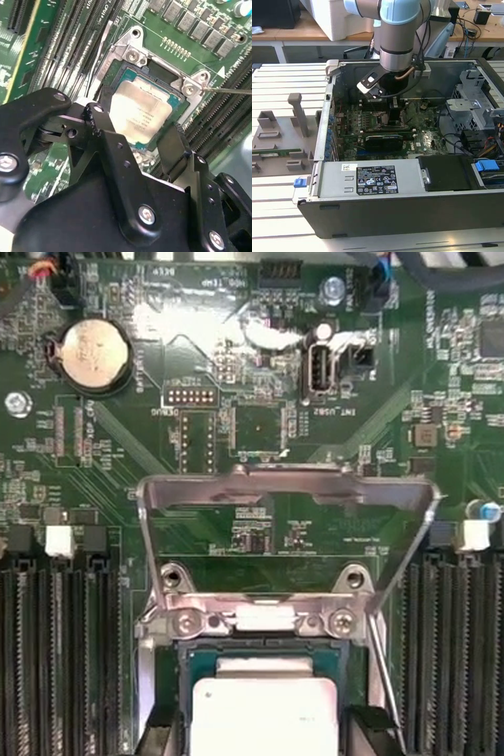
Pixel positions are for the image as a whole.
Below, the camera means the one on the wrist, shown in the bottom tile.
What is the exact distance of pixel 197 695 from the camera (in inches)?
5.98

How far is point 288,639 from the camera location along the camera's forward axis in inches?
6.23

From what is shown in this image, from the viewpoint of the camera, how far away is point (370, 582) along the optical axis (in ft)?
0.541

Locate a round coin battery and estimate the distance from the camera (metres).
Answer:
[93,353], 0.154 metres

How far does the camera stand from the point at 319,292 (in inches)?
6.49

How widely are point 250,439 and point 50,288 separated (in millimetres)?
72

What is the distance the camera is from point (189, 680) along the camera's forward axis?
15.5 centimetres

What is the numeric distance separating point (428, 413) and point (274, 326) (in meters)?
0.055

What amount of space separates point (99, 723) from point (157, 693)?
0.020m

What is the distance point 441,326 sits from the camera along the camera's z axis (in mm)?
168

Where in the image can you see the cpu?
[262, 748]

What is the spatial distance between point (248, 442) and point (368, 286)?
2.25 inches

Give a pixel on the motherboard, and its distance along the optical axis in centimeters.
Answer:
[142,422], 16.1 centimeters

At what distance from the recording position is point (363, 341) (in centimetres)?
16.6

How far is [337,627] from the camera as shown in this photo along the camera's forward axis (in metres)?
0.159

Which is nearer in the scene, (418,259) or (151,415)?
(418,259)

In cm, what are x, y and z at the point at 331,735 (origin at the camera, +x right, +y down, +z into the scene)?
(2.3, 6.8, 15.2)

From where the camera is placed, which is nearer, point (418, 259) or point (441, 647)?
point (418, 259)

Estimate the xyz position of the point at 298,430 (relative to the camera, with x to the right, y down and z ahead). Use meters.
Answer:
(0.014, -0.022, 0.165)
